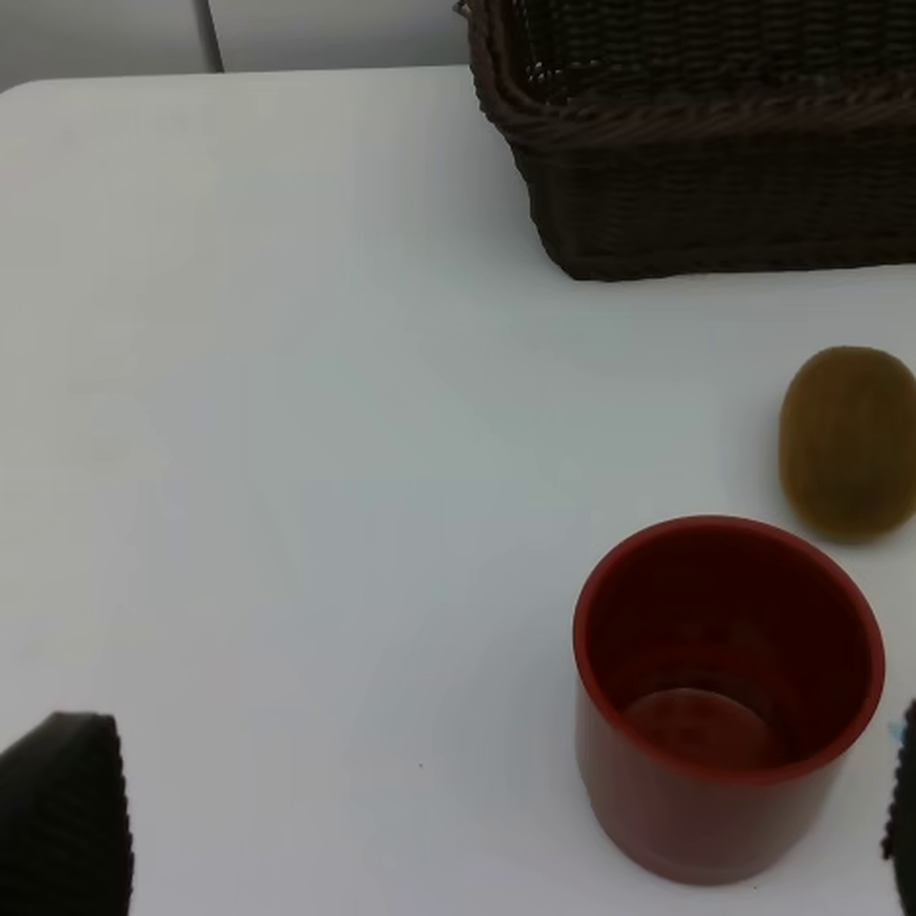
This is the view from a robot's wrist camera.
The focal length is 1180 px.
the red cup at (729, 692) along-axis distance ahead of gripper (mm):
233
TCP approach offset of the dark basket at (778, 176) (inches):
15.4
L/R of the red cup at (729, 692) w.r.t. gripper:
right
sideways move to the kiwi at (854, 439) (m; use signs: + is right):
0.138
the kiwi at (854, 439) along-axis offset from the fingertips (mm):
304
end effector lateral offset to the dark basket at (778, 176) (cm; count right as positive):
12.3
